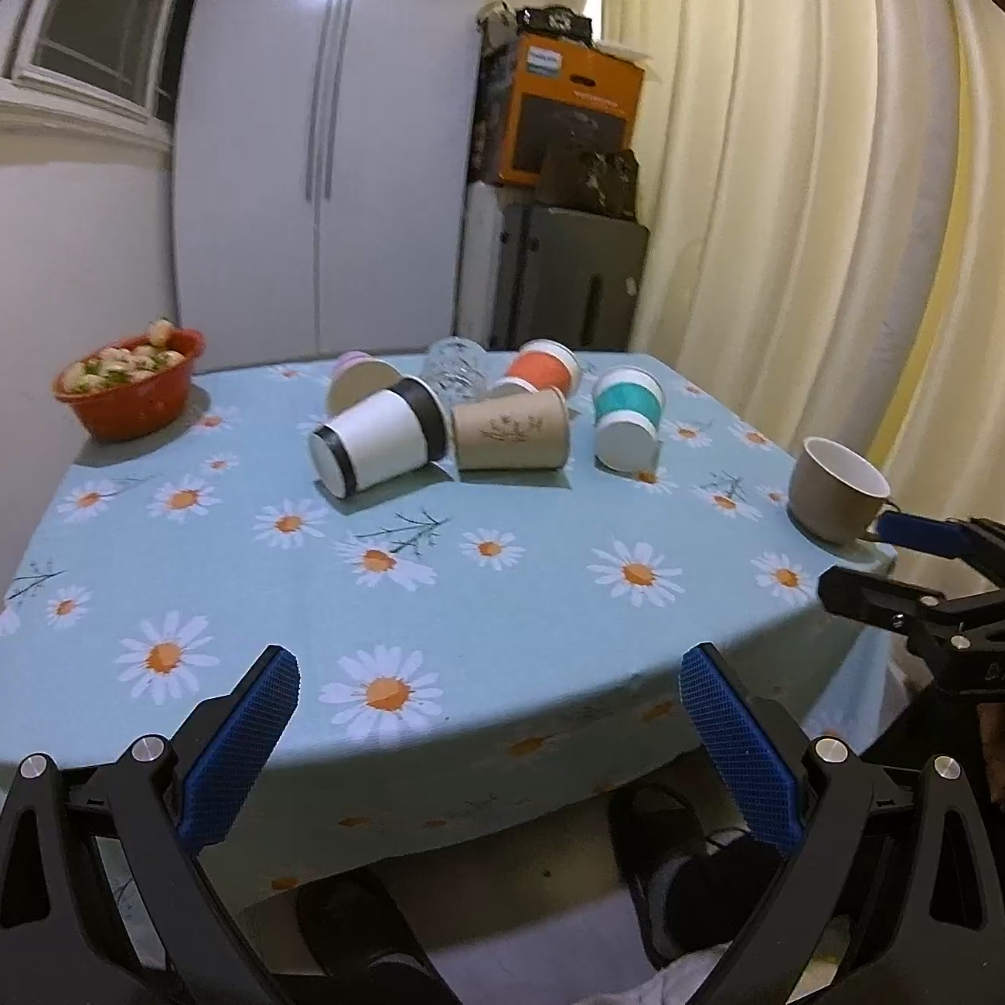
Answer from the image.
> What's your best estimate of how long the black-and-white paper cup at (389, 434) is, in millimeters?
105 millimeters
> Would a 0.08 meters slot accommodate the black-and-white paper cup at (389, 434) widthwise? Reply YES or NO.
YES
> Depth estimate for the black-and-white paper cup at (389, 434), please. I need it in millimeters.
335 millimeters
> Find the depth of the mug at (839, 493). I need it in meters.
0.331 meters
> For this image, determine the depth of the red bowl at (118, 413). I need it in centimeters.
34.6 centimeters
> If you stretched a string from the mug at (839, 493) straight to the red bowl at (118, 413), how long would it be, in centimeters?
66.0 centimeters
